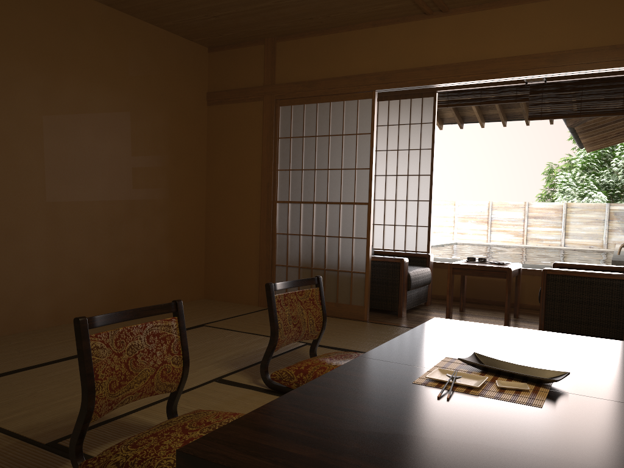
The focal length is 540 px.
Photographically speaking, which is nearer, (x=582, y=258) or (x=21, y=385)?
(x=21, y=385)

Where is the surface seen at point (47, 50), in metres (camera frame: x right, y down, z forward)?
(-1.90, -1.39, 3.88)

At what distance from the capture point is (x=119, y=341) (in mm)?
1914

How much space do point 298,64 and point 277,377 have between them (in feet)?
10.3

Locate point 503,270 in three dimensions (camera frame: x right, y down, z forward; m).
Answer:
(1.62, 0.22, 4.56)

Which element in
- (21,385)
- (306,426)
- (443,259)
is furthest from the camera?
(443,259)

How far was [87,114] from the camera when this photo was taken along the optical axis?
4.19 metres

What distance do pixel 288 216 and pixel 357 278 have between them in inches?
111

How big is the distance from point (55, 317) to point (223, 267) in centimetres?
170

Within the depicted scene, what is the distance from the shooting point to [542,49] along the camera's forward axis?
384 cm

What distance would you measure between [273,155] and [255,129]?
33cm

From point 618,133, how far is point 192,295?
7129 mm

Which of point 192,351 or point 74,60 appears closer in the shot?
point 192,351

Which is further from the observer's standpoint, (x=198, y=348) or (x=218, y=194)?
(x=218, y=194)

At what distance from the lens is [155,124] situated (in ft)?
15.8

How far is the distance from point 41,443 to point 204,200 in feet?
11.7

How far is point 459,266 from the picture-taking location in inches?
187

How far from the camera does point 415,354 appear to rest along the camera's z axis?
2157 mm

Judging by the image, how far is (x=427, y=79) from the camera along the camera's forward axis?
425 centimetres

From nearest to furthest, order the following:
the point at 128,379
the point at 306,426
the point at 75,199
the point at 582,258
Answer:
the point at 306,426 < the point at 128,379 < the point at 75,199 < the point at 582,258

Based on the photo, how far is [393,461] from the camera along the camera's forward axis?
122 cm

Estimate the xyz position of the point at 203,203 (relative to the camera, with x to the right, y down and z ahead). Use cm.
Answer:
(-108, -42, 541)

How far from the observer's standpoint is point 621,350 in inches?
92.2
